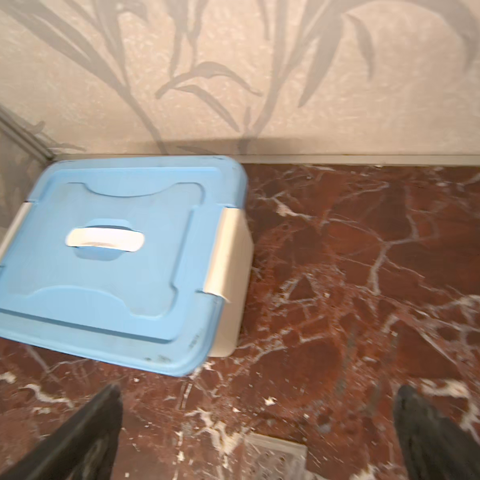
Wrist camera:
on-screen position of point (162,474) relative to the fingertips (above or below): below
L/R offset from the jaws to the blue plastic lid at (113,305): left 14.8 cm
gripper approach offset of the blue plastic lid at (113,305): 17.1 cm
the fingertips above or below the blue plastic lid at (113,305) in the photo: below
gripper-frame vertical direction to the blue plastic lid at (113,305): down
